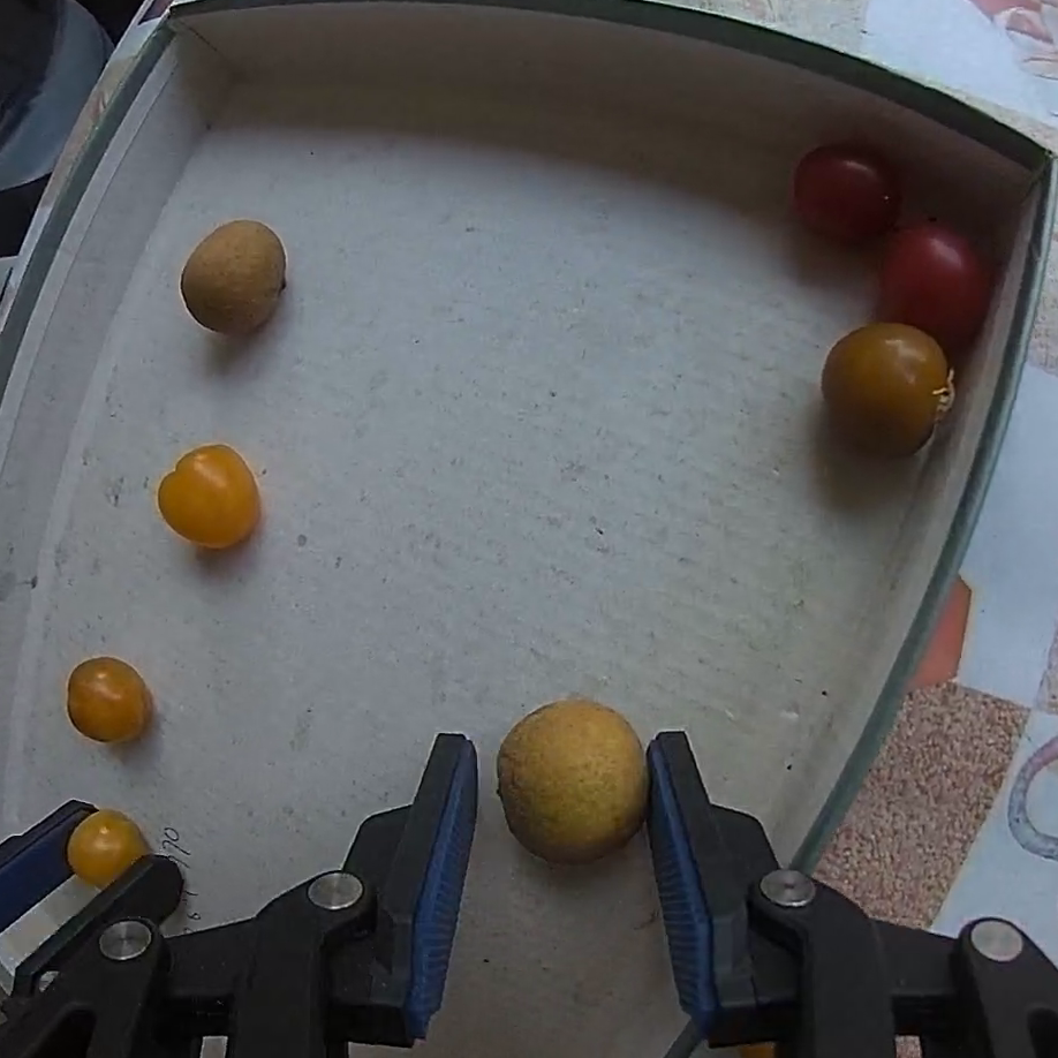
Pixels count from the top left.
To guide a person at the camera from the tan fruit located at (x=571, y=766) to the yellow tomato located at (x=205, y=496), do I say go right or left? left
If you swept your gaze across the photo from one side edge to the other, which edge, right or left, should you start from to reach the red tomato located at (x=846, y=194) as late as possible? left
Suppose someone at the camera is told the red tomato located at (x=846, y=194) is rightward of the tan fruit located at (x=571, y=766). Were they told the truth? yes
